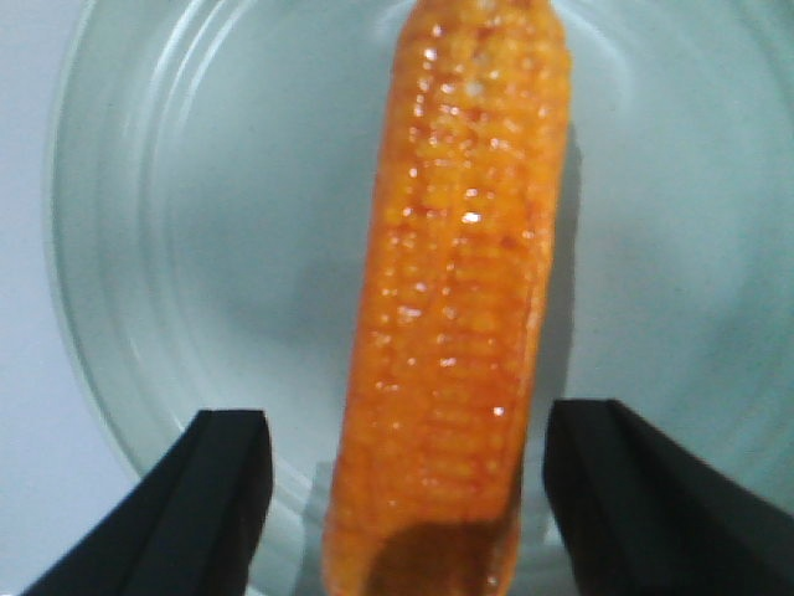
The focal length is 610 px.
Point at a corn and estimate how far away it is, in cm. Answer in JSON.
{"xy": [423, 518], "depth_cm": 11.6}
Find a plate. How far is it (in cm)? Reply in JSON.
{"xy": [216, 142], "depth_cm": 16.2}
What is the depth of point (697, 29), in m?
0.131
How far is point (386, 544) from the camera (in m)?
0.118
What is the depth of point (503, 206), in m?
0.112
